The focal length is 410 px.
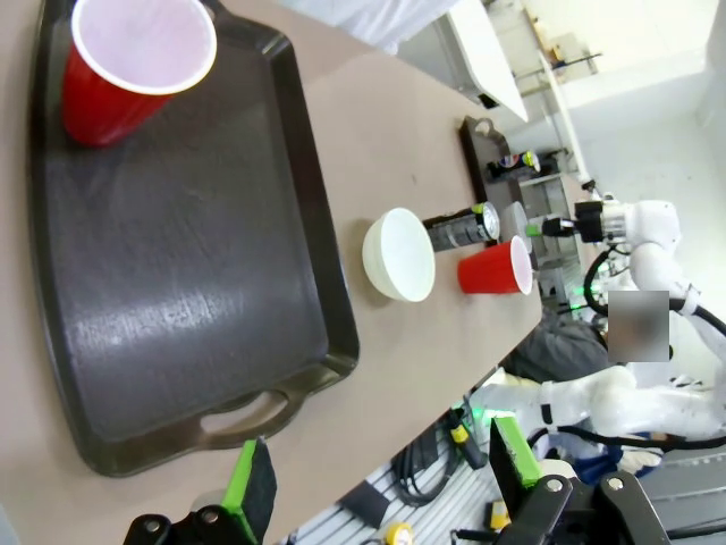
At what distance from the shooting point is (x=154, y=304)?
0.295 meters

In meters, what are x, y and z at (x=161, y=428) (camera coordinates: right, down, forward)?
(-0.148, 0.113, 0.280)

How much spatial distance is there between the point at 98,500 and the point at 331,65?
54.3 centimetres

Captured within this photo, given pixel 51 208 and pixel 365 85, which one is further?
pixel 365 85

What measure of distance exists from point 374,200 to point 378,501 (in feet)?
1.633

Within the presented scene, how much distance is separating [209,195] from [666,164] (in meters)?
4.141

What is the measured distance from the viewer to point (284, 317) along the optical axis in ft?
1.299

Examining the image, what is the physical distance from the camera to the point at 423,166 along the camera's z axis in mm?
629

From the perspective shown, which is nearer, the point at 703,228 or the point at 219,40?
the point at 219,40

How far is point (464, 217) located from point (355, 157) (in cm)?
16.6

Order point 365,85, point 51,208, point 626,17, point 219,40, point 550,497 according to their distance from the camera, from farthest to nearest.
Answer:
point 626,17, point 365,85, point 219,40, point 51,208, point 550,497

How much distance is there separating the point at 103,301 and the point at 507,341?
2.377ft

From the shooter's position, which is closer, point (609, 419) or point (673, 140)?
point (609, 419)

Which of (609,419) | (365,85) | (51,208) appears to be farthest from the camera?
(609,419)

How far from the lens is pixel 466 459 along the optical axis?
88.4 centimetres

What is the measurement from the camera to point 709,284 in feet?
9.113

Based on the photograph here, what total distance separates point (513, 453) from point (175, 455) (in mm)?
246

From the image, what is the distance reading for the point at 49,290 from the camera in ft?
0.744

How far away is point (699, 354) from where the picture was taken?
8.895 ft

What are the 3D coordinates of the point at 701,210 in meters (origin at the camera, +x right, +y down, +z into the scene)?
(3.213, -0.654, 2.793)

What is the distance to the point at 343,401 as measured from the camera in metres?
0.433

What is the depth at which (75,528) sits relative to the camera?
0.200m

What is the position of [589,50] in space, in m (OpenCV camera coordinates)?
(2.159, -2.119, 2.927)
